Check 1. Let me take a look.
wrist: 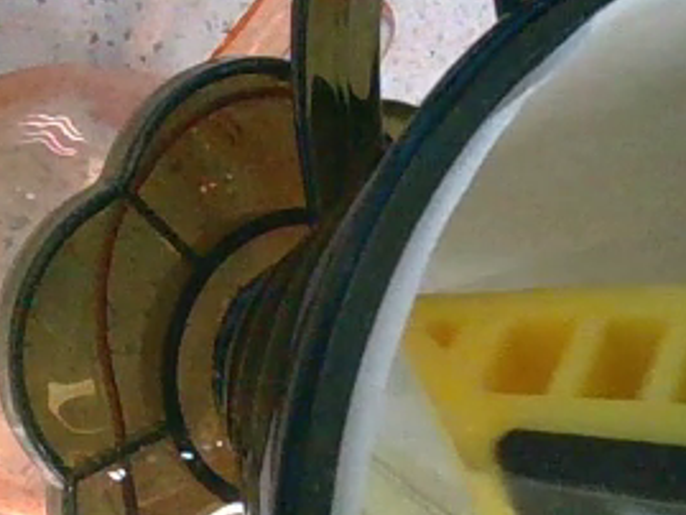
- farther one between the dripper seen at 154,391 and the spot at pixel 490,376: the dripper seen at 154,391
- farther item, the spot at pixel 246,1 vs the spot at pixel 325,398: the spot at pixel 246,1
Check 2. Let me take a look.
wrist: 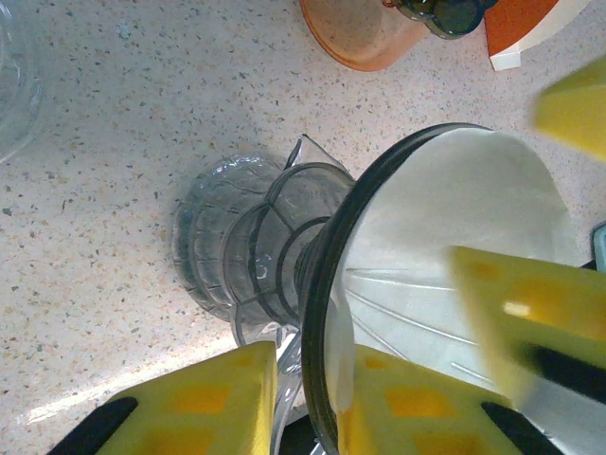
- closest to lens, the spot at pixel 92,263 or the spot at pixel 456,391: the spot at pixel 456,391
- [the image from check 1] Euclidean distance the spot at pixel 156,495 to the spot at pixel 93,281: 3cm
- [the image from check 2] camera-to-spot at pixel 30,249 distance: 19cm
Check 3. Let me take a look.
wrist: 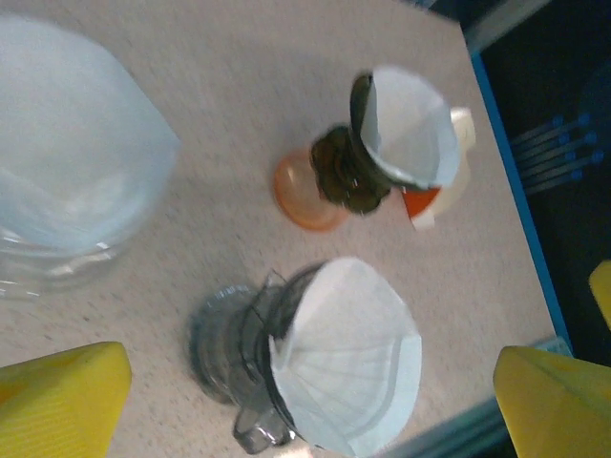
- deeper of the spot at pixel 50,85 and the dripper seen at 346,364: the dripper seen at 346,364
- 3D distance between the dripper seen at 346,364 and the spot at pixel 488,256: 48cm
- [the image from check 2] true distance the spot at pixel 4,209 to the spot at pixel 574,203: 58cm
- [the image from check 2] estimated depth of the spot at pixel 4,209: 19cm
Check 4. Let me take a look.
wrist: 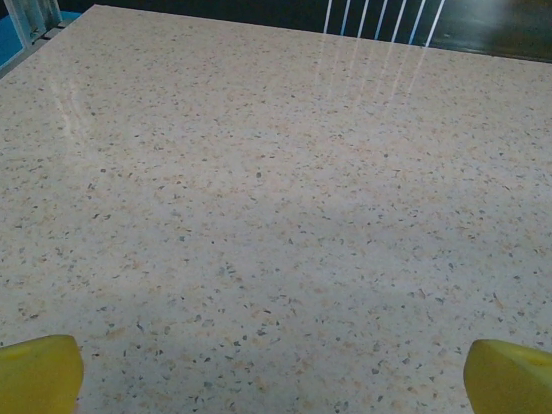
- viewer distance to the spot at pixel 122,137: 27cm
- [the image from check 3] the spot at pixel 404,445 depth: 43cm
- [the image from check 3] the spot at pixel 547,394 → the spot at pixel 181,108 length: 41cm
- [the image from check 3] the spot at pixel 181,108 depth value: 40cm
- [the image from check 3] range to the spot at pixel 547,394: 7cm
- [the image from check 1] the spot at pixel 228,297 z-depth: 16cm
